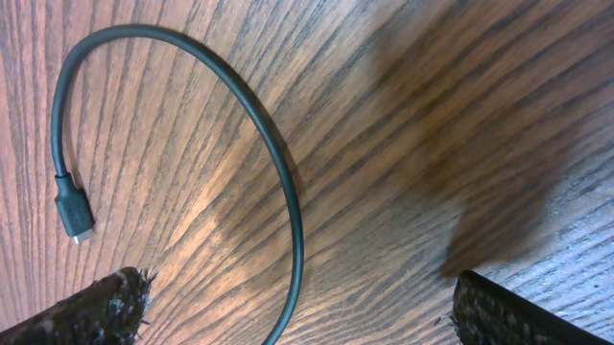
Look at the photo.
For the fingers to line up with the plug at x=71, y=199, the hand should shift 118 millimetres left.
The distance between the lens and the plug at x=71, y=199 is 155 millimetres.
